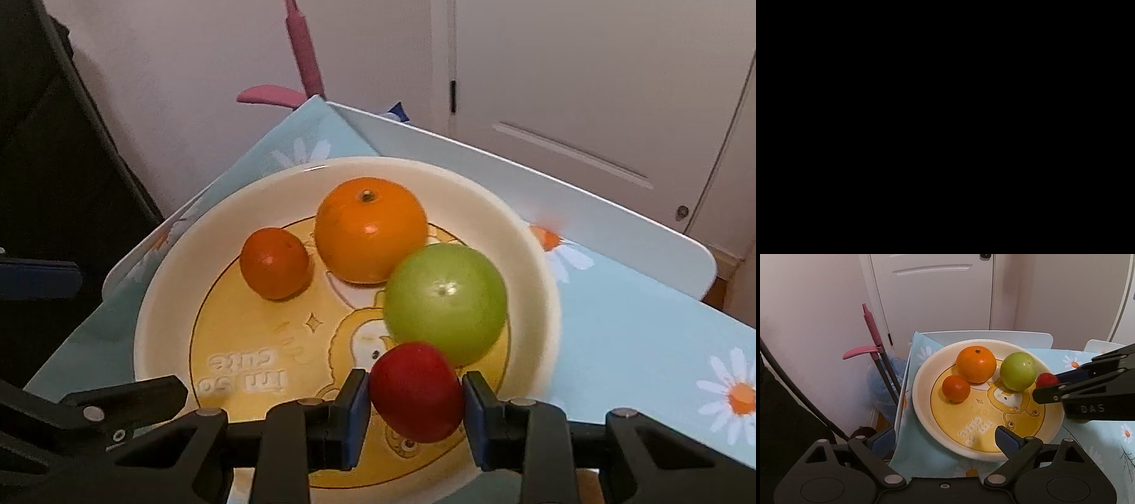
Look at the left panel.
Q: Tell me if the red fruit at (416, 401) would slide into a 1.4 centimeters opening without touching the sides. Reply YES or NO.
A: NO
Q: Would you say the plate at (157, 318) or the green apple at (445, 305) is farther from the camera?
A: The plate is farther.
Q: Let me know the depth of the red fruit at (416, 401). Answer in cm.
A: Looks like 12.7 centimeters.
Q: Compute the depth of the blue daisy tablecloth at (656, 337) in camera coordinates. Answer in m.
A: Looks like 0.217 meters.
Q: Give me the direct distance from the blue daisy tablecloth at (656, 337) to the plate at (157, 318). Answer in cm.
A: Close to 25.4 centimeters.
